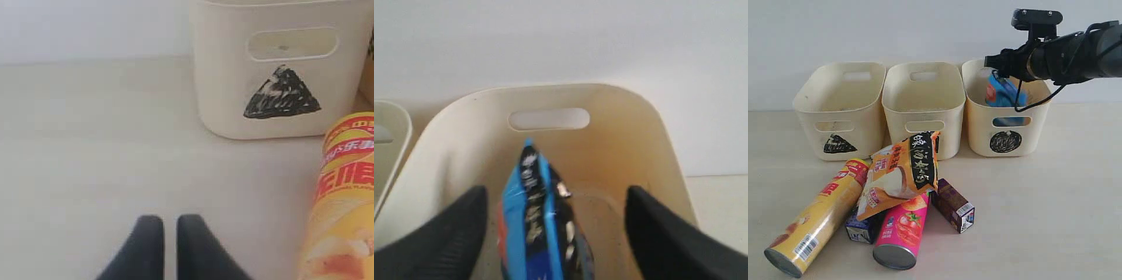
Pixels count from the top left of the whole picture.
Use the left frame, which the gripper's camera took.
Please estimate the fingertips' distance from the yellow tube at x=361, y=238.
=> Straight-line range from the fingertips to the yellow tube at x=361, y=238: 18.1 centimeters.
